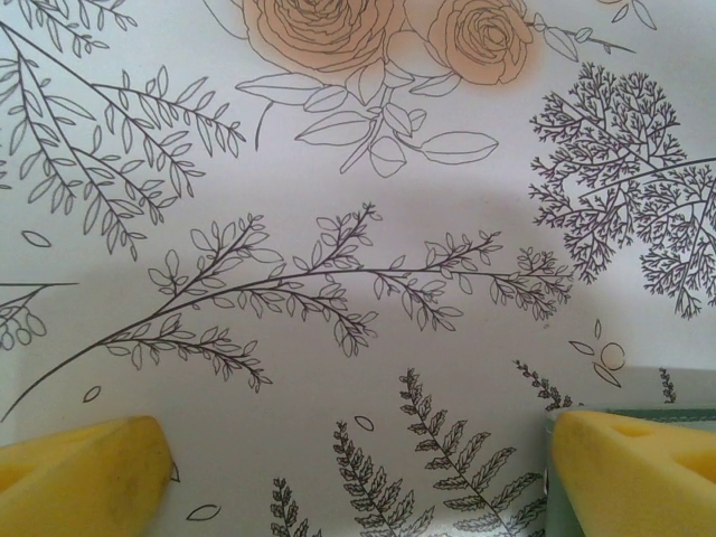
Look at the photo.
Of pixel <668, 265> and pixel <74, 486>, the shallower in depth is pixel <74, 486>.
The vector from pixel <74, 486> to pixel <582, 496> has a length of 0.092 meters.
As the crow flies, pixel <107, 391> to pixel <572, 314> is 0.111 meters.
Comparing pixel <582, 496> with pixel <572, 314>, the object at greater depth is pixel <572, 314>.
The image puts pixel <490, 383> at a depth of 0.107 meters.
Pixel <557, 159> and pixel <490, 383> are 0.061 meters apart.
